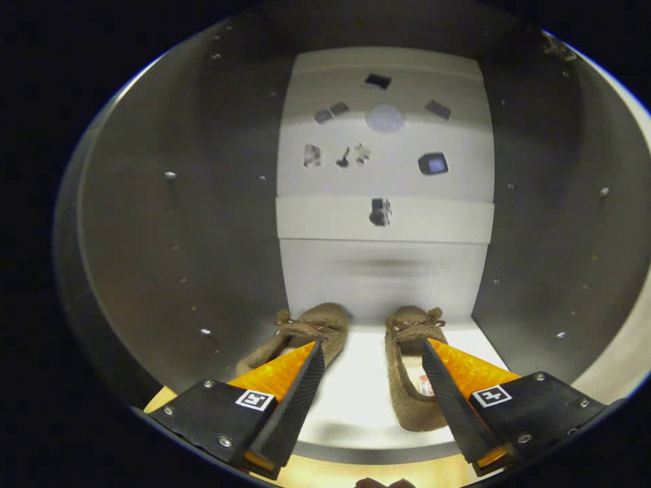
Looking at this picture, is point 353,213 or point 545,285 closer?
point 545,285

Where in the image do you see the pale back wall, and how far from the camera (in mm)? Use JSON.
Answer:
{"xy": [384, 163], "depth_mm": 288}

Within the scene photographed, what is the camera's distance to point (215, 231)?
0.204 meters

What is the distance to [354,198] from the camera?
1.000 feet

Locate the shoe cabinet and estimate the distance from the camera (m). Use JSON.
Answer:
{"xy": [541, 236], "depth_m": 0.151}

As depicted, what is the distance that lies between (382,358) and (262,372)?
208 mm

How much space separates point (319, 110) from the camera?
0.297 meters

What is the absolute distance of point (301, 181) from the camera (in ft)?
1.052

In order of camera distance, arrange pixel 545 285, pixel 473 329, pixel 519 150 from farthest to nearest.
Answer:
1. pixel 473 329
2. pixel 519 150
3. pixel 545 285

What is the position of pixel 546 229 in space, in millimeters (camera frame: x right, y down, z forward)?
(221, -21, 142)

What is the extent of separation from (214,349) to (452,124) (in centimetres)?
45.0

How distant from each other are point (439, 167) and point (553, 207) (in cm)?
17.3

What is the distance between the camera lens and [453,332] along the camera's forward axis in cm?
27.9

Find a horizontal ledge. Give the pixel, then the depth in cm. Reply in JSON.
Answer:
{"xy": [384, 221], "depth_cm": 29.9}

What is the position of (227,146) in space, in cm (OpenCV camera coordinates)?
(-11.2, -11.9, 20.3)

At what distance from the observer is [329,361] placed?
25.2 centimetres

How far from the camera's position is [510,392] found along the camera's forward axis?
0.140ft

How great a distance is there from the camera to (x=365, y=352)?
0.265 metres

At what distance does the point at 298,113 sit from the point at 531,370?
1.704ft

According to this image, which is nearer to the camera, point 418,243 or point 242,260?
point 242,260
